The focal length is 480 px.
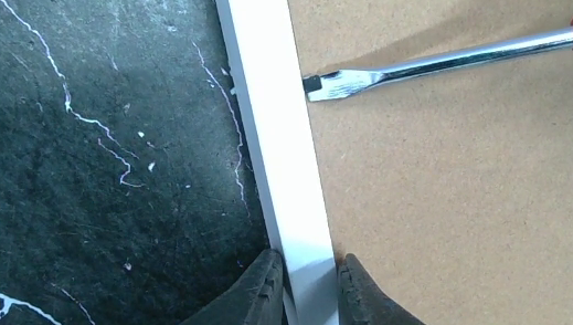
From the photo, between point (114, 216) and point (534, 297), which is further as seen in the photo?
point (534, 297)

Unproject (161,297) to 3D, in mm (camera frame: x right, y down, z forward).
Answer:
(-37, 40, 141)

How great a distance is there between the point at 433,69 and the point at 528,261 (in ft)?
0.302

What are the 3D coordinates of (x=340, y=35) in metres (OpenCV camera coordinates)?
(0.016, -0.036, 0.138)

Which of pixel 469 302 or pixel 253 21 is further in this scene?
pixel 469 302

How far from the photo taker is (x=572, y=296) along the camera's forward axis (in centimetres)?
19.0

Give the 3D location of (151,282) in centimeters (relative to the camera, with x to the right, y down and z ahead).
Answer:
(-3.9, 3.5, 14.0)

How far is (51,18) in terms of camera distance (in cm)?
12.3

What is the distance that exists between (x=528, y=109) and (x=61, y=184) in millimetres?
151

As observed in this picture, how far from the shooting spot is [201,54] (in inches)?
5.34

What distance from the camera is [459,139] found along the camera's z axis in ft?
0.516

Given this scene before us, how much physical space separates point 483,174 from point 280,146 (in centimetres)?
7.6

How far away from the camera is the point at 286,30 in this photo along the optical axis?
13.1cm

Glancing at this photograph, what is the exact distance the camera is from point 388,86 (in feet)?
0.478

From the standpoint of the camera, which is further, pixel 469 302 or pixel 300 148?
pixel 469 302

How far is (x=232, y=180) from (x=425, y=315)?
8.5 centimetres

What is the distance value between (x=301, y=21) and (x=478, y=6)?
6.0 cm

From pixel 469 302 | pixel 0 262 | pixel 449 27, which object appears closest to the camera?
pixel 0 262

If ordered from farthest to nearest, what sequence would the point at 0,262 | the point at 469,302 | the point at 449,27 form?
1. the point at 469,302
2. the point at 449,27
3. the point at 0,262

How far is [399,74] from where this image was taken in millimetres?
138

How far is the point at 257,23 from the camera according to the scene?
12.8 cm

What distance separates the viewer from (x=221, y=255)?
14.6cm
